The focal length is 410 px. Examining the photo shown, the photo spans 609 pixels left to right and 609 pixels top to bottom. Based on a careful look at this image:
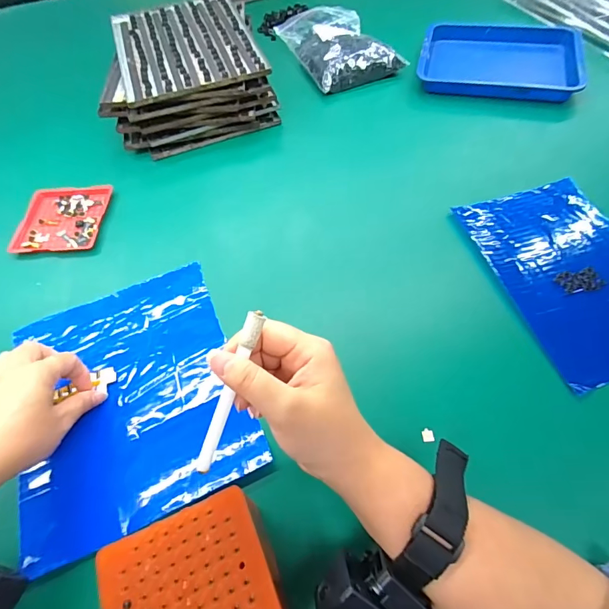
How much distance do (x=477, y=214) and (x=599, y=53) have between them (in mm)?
381

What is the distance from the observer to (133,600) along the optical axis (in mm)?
223

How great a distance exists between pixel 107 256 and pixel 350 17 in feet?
1.828

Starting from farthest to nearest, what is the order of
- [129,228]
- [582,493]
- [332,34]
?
[332,34] > [129,228] > [582,493]

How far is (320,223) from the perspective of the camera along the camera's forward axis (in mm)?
467

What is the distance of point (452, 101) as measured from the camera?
22.35 inches

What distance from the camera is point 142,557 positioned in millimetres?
235

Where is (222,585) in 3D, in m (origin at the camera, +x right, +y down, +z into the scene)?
(-0.045, 0.155, 0.225)

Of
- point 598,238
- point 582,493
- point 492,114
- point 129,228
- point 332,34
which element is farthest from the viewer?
point 332,34

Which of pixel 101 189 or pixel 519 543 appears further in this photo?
pixel 101 189

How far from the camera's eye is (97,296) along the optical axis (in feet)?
1.395

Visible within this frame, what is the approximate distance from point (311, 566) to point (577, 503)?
21.8cm

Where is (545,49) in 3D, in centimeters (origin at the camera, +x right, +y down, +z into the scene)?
(35.2, -37.3, 59.5)

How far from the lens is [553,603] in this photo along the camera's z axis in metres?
0.215

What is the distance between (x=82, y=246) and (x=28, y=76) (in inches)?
24.36

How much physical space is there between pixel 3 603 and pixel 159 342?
0.211 meters

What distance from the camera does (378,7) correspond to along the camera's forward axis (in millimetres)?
724

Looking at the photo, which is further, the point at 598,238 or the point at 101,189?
the point at 101,189

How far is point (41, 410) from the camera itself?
0.291 m

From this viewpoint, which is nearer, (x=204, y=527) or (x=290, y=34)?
(x=204, y=527)

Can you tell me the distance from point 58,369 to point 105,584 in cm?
16.0

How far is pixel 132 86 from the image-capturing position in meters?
0.511

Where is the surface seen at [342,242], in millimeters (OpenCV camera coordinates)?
(43, -69, 454)
